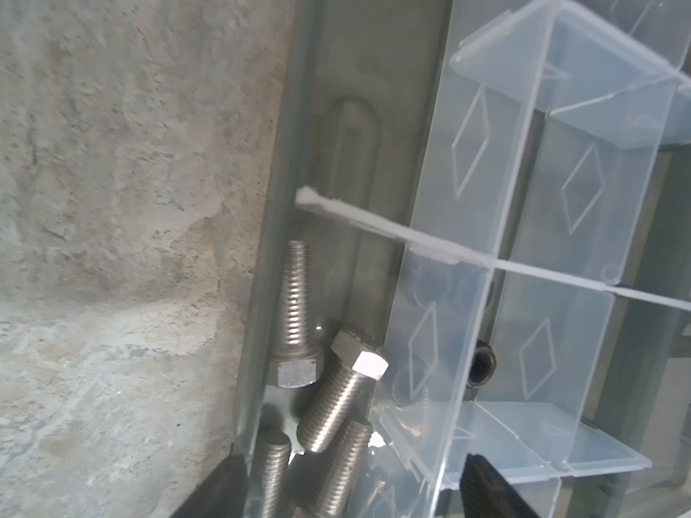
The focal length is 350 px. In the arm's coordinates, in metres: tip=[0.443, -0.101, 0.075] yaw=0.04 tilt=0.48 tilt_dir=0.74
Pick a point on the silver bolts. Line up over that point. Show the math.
Silver bolts: at (337, 396)
Going straight down, the gripper lands at: (302, 370)
Gap right in the image ≈ 0.011 m
Gap up in the image ≈ -0.005 m
Image right, in the arm's axes = (cos(yaw), sin(yaw)) = (cos(0.04), sin(0.04)) = (0.999, 0.040)
Image up, in the arm's axes = (-sin(yaw), cos(yaw)) = (-0.040, 0.999)
Move = gap right × image right + gap up × image up = 0.011 × (0.999, 0.040) + (-0.005) × (-0.040, 0.999) = (0.011, -0.005) m
New position = tip + move = (0.443, -0.101) + (0.011, -0.005) = (0.454, -0.106) m
Length of the move = √(0.011² + (-0.005)²) = 0.012 m
Lined up already (within 0.02 m)? 0.012 < 0.02, so yes
